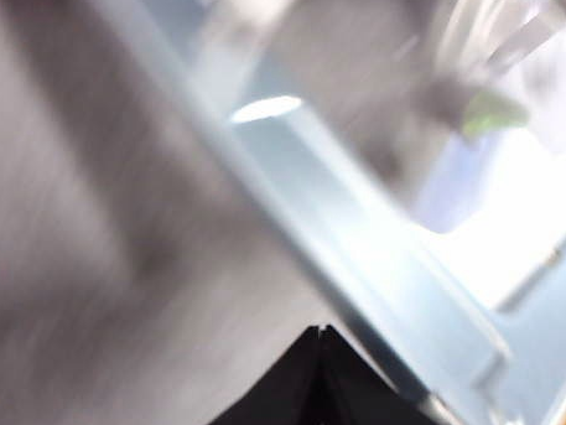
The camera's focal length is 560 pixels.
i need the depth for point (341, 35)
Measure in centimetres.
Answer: roughly 26.9cm
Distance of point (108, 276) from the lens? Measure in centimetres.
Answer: roughly 15.7cm
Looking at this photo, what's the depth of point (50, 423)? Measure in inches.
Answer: roughly 5.5in
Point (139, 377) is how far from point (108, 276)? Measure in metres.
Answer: roughly 0.028m
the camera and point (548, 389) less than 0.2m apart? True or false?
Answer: true
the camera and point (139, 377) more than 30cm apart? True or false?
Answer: false
